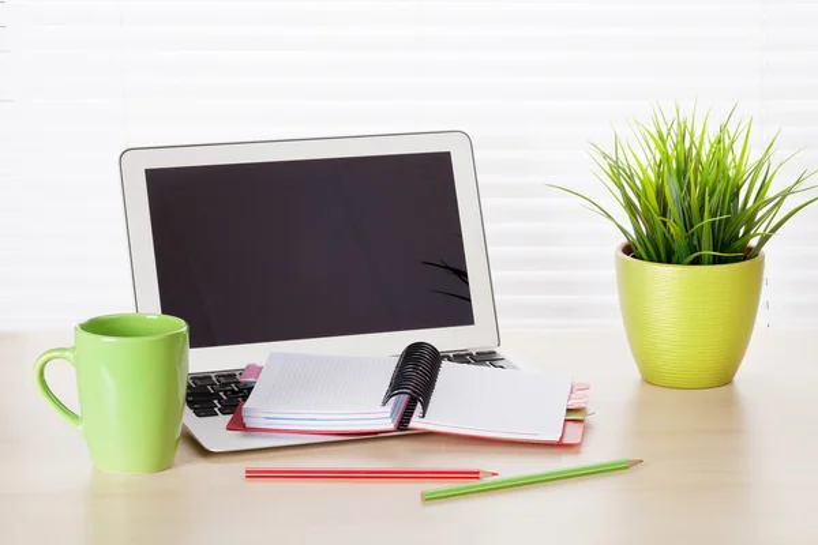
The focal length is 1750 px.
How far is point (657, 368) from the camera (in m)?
1.39
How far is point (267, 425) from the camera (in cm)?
126.3
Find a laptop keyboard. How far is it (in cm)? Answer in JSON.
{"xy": [236, 391], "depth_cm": 135.4}
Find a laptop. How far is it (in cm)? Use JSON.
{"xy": [308, 256], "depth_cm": 146.7}
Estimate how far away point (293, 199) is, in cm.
147.3
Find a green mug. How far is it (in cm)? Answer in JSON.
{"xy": [126, 388], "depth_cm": 118.7}
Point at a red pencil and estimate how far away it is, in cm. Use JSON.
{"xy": [361, 473], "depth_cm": 120.1}
